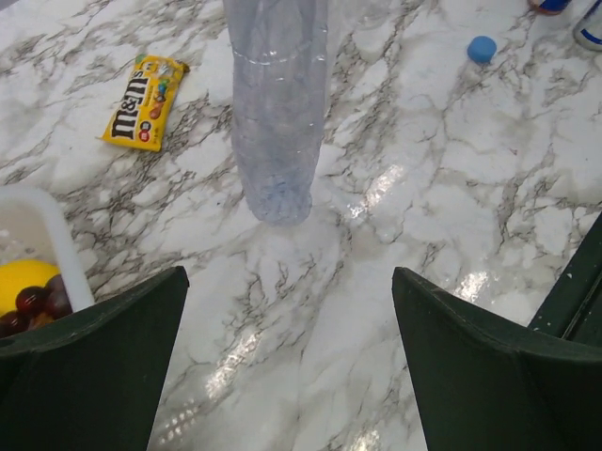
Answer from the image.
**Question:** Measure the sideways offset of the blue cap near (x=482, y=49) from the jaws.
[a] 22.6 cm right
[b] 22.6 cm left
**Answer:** [a] 22.6 cm right

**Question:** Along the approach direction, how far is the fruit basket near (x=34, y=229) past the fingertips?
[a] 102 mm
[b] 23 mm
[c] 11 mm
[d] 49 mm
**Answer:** [a] 102 mm

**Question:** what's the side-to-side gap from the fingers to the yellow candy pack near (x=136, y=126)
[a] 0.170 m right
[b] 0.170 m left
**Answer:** [b] 0.170 m left

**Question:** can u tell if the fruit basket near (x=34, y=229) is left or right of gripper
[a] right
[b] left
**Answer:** [b] left

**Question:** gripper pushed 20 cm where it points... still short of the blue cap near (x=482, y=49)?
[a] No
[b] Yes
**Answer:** [b] Yes

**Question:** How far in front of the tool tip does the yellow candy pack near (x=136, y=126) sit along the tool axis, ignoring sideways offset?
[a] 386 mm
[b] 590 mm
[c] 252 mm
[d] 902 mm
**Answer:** [c] 252 mm

